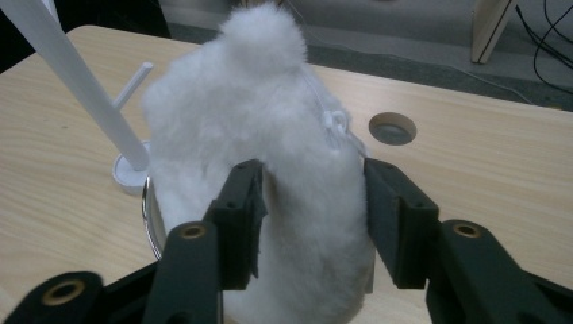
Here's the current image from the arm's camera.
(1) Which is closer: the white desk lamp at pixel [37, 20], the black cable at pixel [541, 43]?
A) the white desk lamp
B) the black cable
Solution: A) the white desk lamp
